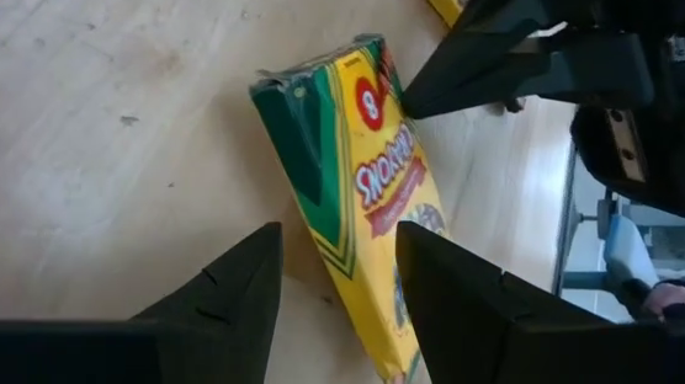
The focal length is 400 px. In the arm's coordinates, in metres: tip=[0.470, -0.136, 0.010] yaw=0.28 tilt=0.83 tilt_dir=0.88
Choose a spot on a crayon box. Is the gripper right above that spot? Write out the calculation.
Crayon box: at (359, 175)
Going straight down, the gripper lands at: (340, 235)
Error right in the image ≈ 0.010 m
Error up in the image ≈ 0.017 m
Image right, in the arm's axes = (cos(yaw), sin(yaw)) = (cos(0.28), sin(0.28)) = (0.961, 0.276)
Image up, in the arm's axes = (-sin(yaw), cos(yaw)) = (-0.276, 0.961)
Move = error right × image right + error up × image up = 0.010 × (0.961, 0.276) + 0.017 × (-0.276, 0.961) = (0.005, 0.019) m
Target = tip + move = (0.470, -0.136) + (0.005, 0.019) = (0.475, -0.117) m
Distance to move = √(0.005² + 0.019²) = 0.01965 m
Lined up (within 0.02 m)? 0.01965 < 0.02, so yes
